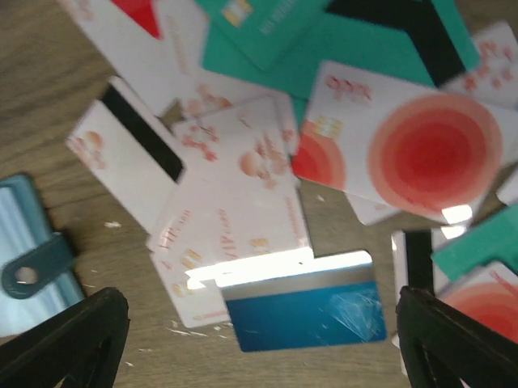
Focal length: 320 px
the teal-blue card at <414, 40> distance along gripper axis: 7.3cm
the teal-blue card at <414, 40> alignment move from the gripper's centerline: 6.3cm to the right, 7.4cm up
